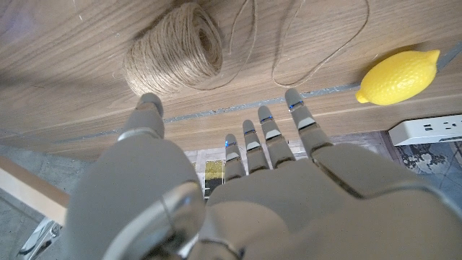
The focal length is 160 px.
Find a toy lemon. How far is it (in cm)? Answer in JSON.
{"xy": [398, 75], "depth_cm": 20.9}
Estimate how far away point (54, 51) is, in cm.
22.3
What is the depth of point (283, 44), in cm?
21.3
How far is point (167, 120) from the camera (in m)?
0.419
